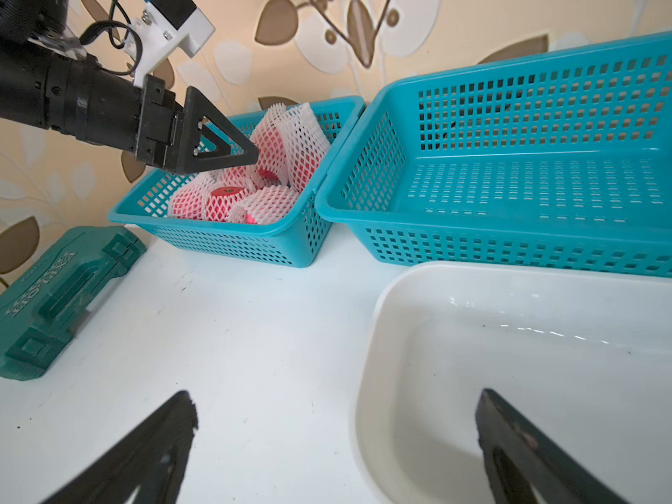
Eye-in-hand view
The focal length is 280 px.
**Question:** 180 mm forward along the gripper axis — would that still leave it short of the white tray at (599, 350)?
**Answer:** nope

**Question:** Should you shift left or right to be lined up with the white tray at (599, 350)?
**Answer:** right

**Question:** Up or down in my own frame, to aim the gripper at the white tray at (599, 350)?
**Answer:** down

